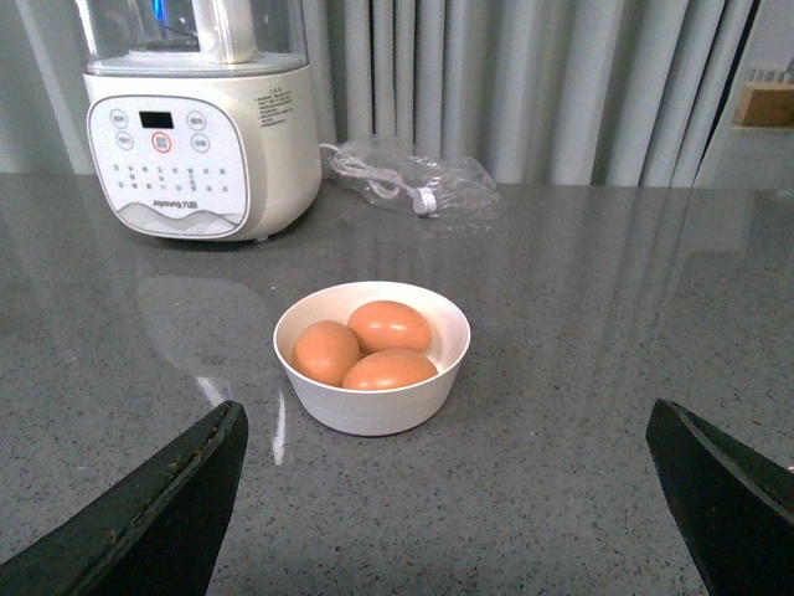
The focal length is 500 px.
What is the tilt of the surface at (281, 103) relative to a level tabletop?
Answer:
Approximately 88°.
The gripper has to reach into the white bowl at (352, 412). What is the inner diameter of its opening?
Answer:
Approximately 11.2 centimetres.
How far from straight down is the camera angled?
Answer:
Approximately 60°.
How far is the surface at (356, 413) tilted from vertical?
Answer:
Approximately 16°.
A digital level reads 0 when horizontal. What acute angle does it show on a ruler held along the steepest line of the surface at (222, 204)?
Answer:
Approximately 89°.
